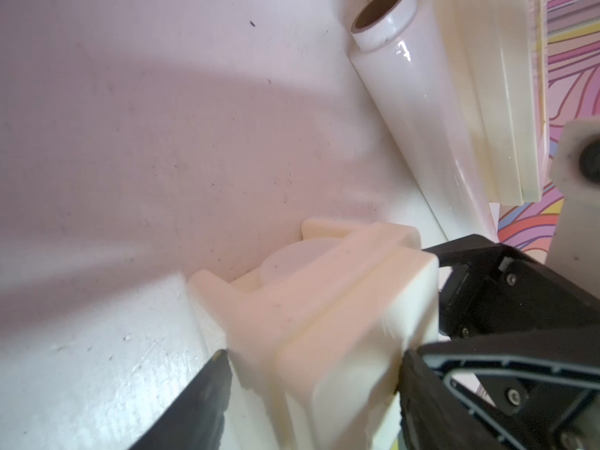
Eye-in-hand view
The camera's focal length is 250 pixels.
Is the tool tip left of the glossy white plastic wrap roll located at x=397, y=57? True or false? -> True.
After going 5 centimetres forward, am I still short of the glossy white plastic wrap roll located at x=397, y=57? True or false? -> True.
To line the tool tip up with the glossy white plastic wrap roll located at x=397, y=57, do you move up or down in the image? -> In image space, the end effector points at the glossy white plastic wrap roll located at x=397, y=57 after moving up.
